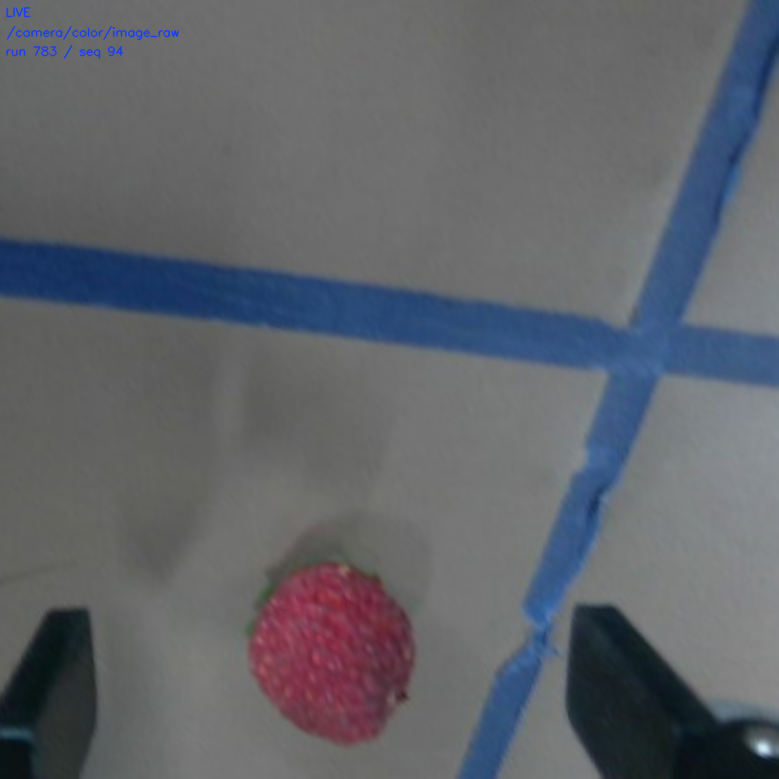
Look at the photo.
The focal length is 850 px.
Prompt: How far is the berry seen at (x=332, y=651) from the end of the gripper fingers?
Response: 0.011 m

